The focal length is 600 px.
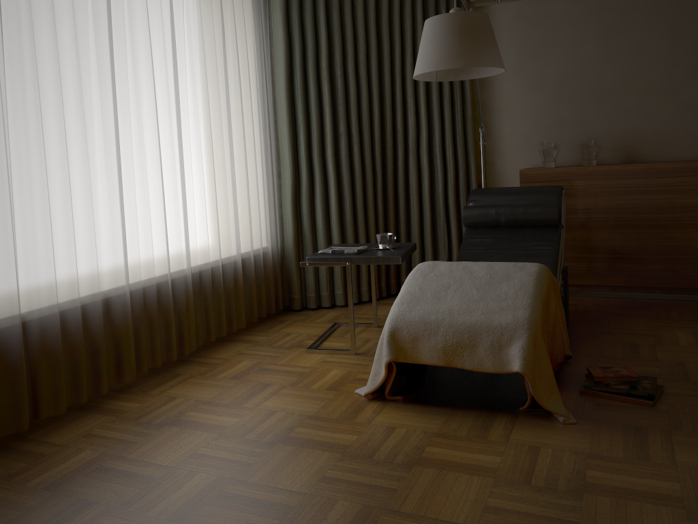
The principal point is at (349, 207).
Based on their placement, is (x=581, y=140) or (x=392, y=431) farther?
(x=581, y=140)

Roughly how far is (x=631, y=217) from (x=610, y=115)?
839mm

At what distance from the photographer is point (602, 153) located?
4432 millimetres

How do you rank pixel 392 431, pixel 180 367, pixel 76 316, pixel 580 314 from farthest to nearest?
pixel 580 314
pixel 180 367
pixel 76 316
pixel 392 431

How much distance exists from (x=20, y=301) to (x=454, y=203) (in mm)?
3038

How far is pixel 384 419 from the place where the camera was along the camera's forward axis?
2.35 metres

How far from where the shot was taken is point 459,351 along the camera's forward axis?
235 cm

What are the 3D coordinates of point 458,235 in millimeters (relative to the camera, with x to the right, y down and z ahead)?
(827, 211, 4550)

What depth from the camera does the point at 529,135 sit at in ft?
15.2

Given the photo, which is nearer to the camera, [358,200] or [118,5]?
[118,5]

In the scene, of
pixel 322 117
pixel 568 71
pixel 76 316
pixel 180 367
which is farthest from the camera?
pixel 568 71

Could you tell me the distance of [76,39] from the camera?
259 cm

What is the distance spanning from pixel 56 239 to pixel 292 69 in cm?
208

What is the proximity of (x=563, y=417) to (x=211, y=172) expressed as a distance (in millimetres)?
2223

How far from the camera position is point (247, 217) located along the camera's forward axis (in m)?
3.77

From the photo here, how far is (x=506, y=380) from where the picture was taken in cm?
269

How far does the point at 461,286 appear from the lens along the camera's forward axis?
8.49 ft

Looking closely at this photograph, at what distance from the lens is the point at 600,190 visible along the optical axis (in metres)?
4.05

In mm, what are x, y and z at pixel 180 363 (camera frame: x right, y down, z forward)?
(-895, 824, 3192)

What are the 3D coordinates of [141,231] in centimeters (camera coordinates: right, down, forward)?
(-102, 12, 297)

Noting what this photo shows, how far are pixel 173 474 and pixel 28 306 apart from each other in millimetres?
941

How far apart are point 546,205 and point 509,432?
167 cm
